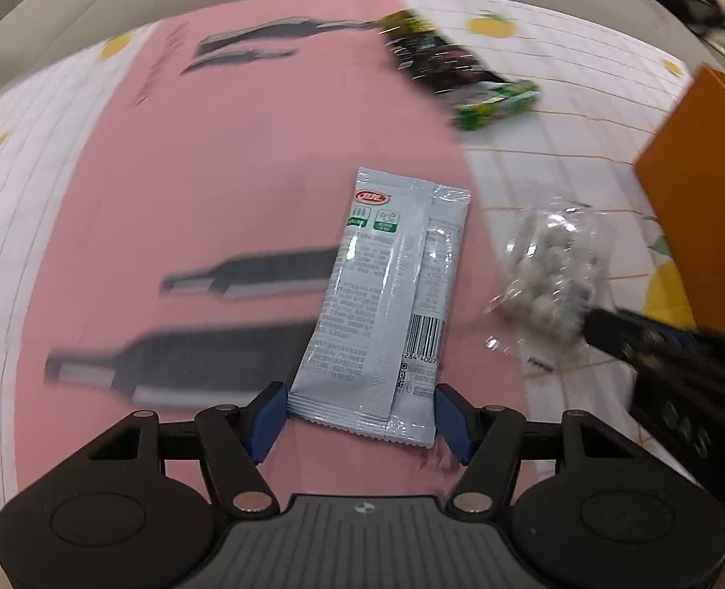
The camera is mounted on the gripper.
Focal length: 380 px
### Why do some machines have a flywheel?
A flywheel stores rotational energy and helps keep the machine turning at a steady speed.

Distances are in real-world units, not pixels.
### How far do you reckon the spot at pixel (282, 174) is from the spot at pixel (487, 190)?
Approximately 12.0 cm.

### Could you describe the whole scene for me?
A black gripper with blue-grey fingertips is at a silver packet with printed text and a barcode. Beneath it is a pink and white surface patterned with dark bottle shapes and a grid. A clear packet of pale round pieces and some shiny wrappers lie nearby, with an orange-brown object at the right edge.

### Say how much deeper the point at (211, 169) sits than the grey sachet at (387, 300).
By about 3.4 cm.

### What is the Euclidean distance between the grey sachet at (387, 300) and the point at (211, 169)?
Approximately 13.6 cm.

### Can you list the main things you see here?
Silver packet, clear packet with pale round pieces, dark shiny wrapper, green wrapper, patterned cloth, orange-brown object, black gripper

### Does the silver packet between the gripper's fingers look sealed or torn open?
It looks sealed, with no visible tear.

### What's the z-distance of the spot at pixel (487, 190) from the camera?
Somewhere near 20.7 cm.

